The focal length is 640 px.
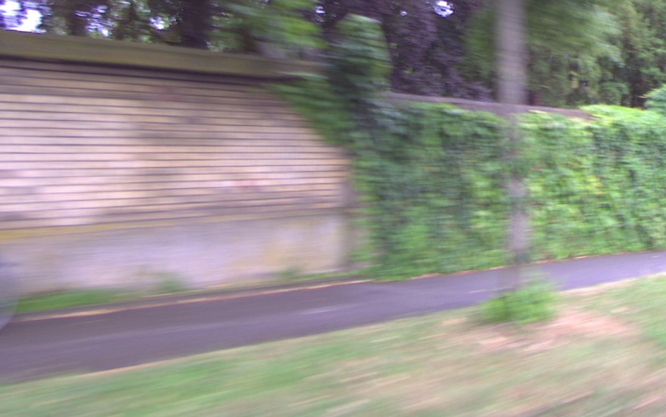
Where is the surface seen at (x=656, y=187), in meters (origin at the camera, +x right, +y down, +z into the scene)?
(6.73, -0.42, 12.58)

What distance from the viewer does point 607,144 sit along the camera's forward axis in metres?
11.6

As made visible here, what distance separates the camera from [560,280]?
8.40 m

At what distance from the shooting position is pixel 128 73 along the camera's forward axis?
6986 millimetres

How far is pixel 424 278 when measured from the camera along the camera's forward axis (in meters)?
8.37

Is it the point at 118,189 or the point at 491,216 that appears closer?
the point at 118,189

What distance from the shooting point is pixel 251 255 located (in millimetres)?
7809

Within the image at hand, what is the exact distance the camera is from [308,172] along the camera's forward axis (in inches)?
325

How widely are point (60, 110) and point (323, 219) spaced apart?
3266 millimetres

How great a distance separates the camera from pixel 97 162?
6863 millimetres

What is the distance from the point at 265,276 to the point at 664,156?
9395 mm

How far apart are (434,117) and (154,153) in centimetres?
393

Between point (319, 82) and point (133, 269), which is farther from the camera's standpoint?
point (319, 82)

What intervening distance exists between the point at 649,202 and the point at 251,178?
333 inches

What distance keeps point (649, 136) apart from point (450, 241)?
19.7ft

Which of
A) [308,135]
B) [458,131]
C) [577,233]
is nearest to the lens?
[308,135]

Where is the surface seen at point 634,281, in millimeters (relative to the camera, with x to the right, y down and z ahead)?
(3896, 913, 7872)

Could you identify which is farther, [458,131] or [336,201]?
[458,131]

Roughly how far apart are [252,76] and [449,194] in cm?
338

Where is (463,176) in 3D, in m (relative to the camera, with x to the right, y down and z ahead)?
(1.98, -0.47, 9.45)

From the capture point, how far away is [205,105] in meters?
7.48

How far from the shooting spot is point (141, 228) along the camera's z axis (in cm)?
708

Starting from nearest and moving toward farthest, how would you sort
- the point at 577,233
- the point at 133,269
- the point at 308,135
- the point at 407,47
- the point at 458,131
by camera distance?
the point at 133,269 → the point at 308,135 → the point at 458,131 → the point at 577,233 → the point at 407,47
